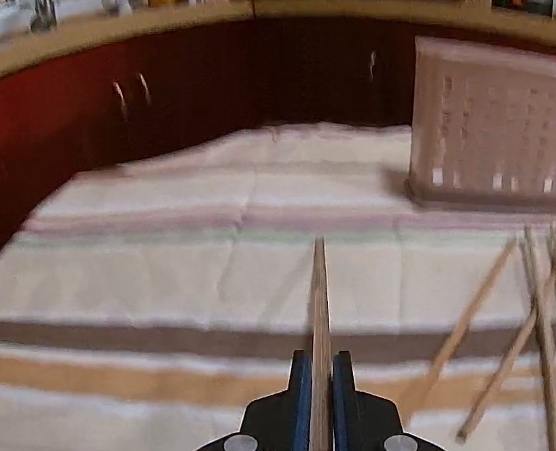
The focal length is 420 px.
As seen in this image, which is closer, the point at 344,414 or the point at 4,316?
the point at 344,414

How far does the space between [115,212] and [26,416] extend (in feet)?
0.77

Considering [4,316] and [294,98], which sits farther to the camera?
[294,98]

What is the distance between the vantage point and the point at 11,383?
0.21 metres

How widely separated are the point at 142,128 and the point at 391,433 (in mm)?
788

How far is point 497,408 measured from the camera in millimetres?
183

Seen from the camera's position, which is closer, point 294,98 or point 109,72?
point 109,72

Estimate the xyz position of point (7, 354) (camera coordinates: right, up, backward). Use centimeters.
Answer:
(-19.1, -8.3, -23.6)

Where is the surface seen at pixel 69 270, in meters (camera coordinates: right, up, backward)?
(-0.174, -0.034, -0.316)

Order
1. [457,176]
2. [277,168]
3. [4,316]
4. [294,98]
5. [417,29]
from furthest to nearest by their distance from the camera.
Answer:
1. [294,98]
2. [417,29]
3. [277,168]
4. [457,176]
5. [4,316]

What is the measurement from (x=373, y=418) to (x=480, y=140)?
0.998 ft

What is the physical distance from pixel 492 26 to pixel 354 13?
0.28 m

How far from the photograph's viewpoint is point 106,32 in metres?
0.63

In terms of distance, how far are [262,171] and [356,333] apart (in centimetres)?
25.2

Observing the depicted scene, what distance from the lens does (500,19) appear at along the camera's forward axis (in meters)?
0.62

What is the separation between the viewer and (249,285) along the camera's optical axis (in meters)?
0.29

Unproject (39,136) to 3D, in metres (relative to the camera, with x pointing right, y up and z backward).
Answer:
(-0.390, 0.150, -0.594)

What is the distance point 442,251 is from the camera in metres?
0.31

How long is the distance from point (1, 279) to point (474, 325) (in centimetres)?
37.9

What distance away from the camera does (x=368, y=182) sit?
41.4cm

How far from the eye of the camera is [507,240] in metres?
0.32

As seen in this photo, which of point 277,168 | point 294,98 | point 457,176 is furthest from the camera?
point 294,98

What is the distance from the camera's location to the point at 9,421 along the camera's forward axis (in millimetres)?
191
